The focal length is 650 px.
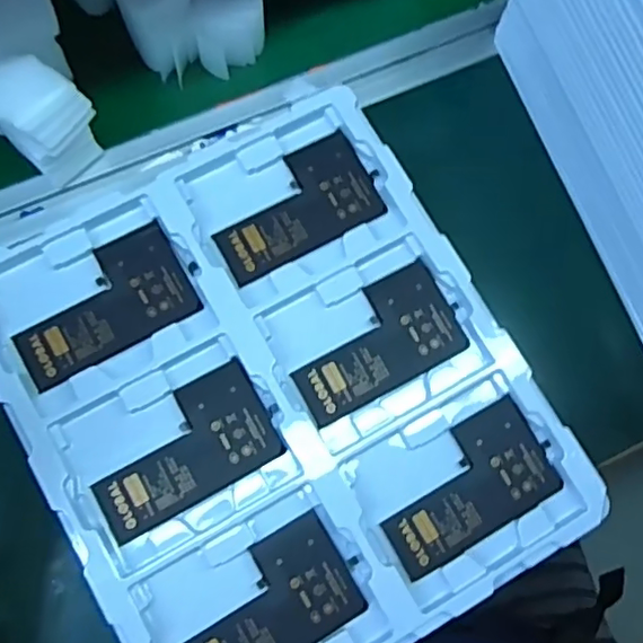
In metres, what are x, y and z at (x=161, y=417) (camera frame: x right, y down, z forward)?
(-0.094, 0.058, 0.383)

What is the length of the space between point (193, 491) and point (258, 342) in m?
0.096

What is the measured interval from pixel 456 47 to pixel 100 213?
0.948ft

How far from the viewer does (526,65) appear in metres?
0.474

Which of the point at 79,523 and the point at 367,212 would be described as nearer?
the point at 79,523

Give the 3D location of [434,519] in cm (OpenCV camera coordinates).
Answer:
(6.7, 11.7, 37.4)

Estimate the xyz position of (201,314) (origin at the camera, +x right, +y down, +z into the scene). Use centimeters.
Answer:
(-7.3, -0.4, 40.0)

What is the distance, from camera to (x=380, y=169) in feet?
1.410

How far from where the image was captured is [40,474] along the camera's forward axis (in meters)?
0.365

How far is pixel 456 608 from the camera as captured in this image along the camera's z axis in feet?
1.173

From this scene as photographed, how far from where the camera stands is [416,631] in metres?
0.353

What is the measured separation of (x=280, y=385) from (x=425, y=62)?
10.84 inches

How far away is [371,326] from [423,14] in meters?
0.295

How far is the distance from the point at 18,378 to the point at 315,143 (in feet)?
0.770

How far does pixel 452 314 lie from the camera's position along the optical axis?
409 millimetres

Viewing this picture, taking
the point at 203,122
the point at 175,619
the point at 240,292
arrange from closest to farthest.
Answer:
1. the point at 175,619
2. the point at 240,292
3. the point at 203,122

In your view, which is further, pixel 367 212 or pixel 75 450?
pixel 367 212

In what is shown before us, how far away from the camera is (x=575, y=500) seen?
37.6 cm

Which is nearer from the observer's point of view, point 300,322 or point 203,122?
point 300,322

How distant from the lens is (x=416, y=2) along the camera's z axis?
54.2 cm

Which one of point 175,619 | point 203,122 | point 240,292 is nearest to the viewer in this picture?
point 175,619

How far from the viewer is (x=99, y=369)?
389mm

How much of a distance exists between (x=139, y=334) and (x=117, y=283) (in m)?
0.035
